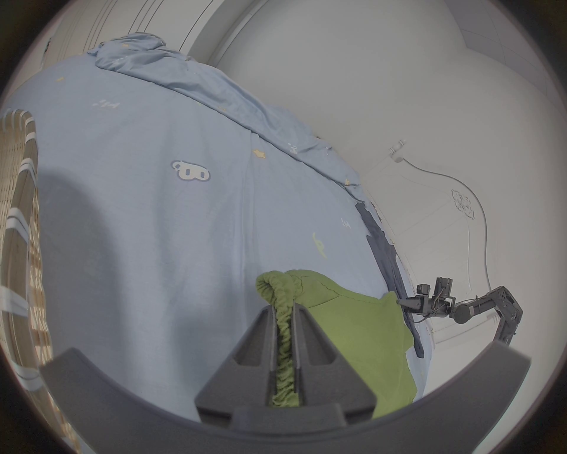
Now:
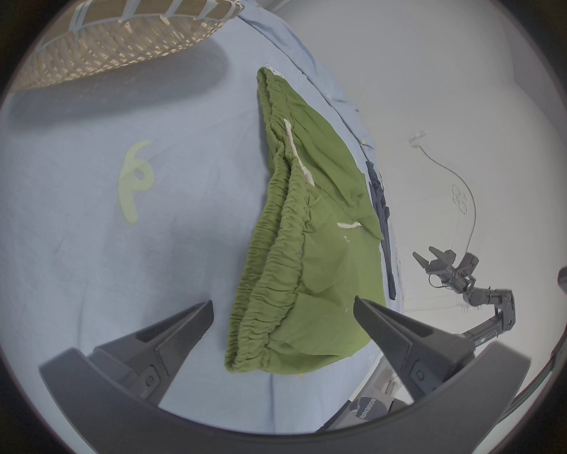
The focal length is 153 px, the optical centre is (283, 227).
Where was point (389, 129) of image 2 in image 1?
[366, 150]
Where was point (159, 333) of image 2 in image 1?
on the gripper
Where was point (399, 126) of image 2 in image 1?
[375, 143]
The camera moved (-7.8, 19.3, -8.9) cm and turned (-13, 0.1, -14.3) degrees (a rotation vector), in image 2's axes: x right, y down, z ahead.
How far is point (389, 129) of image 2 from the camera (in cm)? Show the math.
Match in image 1: (366, 150)
Lens distortion: too large to triangulate
Estimated depth ≈ 118.5 cm
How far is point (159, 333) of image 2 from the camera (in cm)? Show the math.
Match in image 1: it moves with the camera, so can't triangulate
Estimated depth ≈ 4.7 cm
